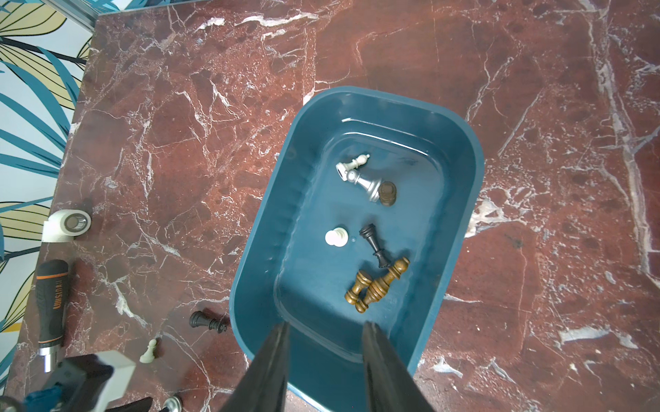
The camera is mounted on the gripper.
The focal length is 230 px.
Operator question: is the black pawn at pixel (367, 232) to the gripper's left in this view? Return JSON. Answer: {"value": false}
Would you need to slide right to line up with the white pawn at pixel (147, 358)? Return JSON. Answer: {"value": false}
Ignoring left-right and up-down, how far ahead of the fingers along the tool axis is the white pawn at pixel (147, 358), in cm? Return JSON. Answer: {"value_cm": 12.2}
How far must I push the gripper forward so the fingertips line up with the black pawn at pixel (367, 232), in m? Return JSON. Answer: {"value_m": 0.136}
